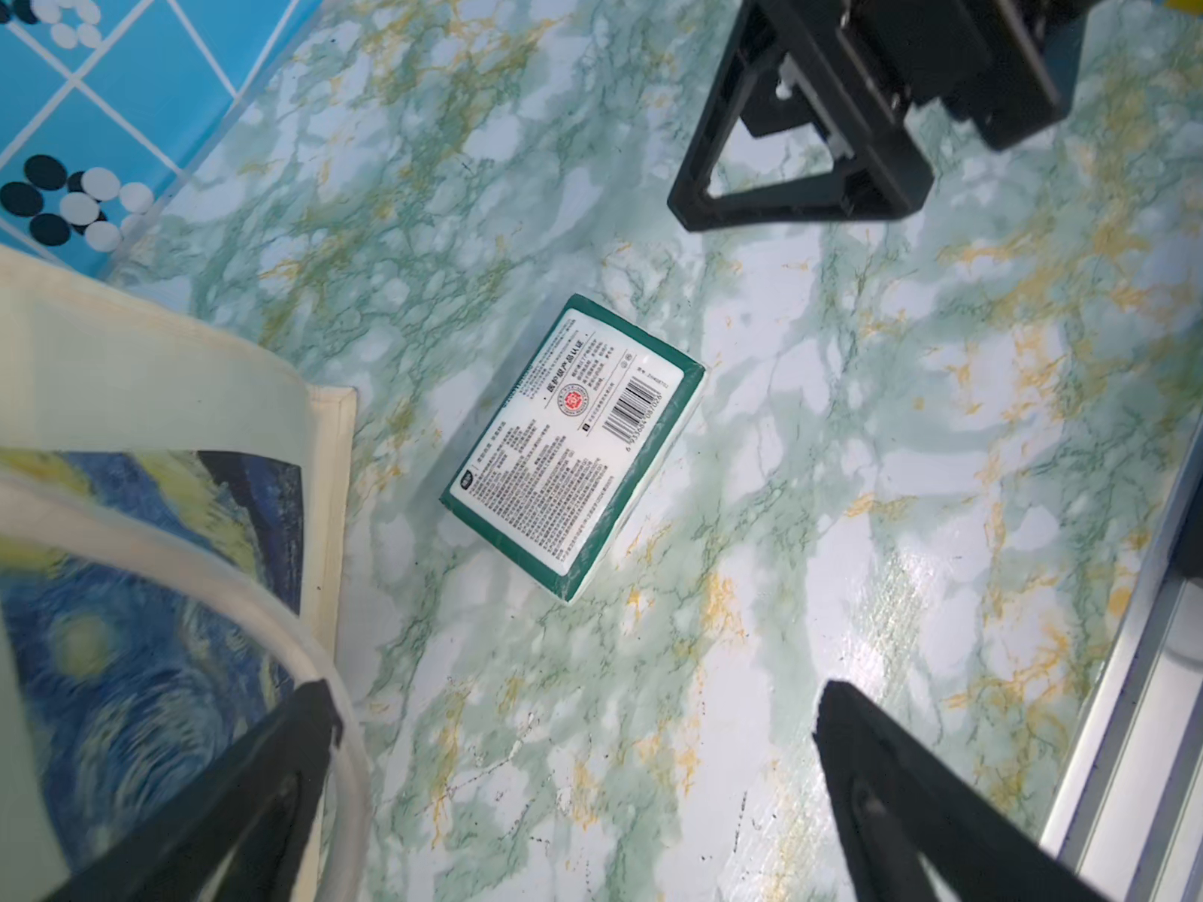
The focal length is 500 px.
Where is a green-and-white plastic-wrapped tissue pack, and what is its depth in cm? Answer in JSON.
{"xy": [552, 477], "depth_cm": 26.9}
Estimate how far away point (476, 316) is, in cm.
36.0
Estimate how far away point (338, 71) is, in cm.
43.4
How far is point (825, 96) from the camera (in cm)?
12.7
